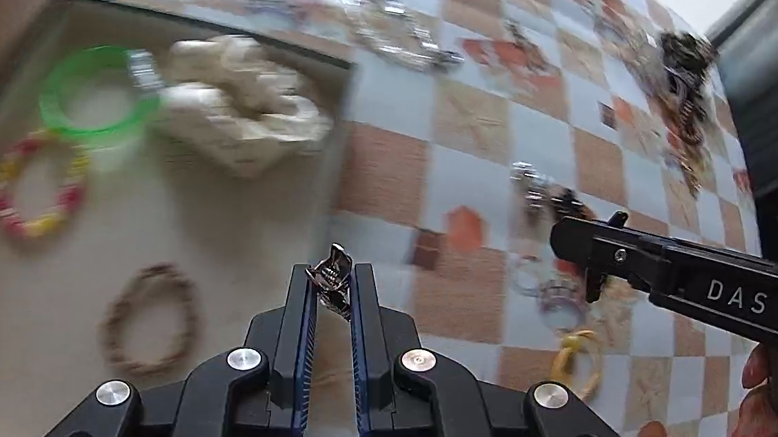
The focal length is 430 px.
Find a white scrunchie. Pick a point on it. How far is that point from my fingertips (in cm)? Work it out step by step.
Where the fingertips would meet: at (334, 279), depth ≈ 13.1 cm
White scrunchie: at (224, 77), depth ≈ 22.8 cm
Ahead = object depth - fingertip depth = 22.8 - 13.1 = 9.7 cm
Right of the fingertips ≈ -6.1 cm
Down from the fingertips ≈ -8.5 cm
Straight-line distance = √(ahead² + right² + down²) = √(9.7² + (-6.1)² + (-8.5)²) = 14.3 cm
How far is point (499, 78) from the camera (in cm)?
33.1
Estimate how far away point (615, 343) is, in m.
0.253
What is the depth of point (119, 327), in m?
0.192
